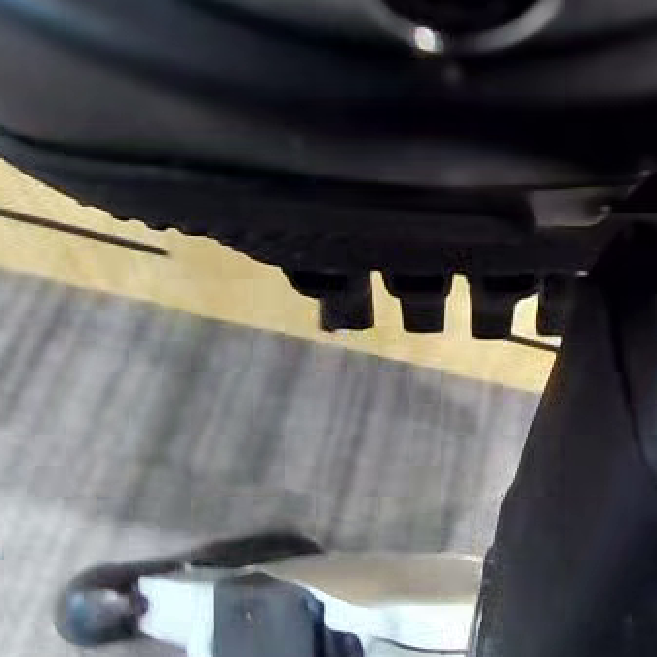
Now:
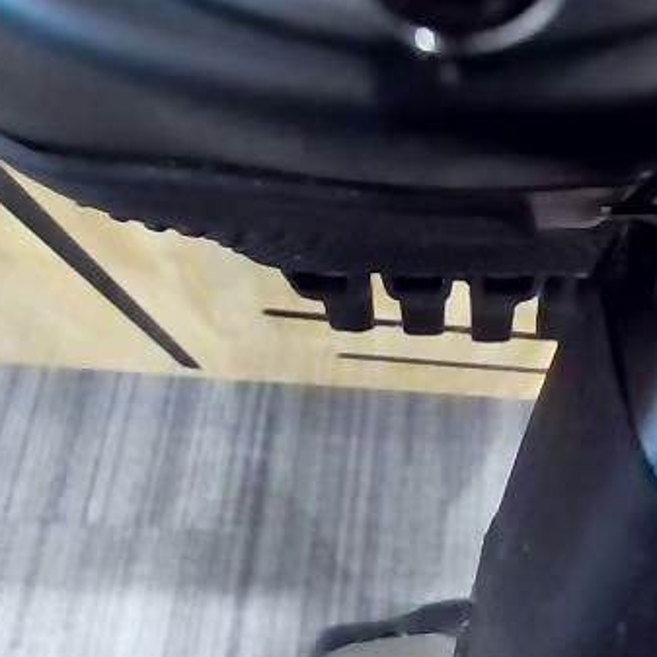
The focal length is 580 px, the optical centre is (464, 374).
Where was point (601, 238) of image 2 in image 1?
on the gripper
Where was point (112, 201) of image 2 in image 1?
on the gripper
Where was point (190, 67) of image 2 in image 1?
on the gripper
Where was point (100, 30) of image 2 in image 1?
on the gripper
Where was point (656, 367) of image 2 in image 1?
on the gripper
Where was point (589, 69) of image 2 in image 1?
on the gripper
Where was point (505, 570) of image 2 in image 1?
on the gripper
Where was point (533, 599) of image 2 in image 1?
on the gripper
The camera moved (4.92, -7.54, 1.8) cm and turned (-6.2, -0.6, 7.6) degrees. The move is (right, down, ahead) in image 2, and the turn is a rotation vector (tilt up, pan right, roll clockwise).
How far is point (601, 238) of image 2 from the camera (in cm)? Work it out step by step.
Same point in image 1: it moves with the camera, so can't triangulate
Estimated depth: about 6.3 cm
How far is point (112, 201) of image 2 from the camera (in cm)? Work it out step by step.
Same point in image 1: it moves with the camera, so can't triangulate
Estimated depth: about 5.7 cm
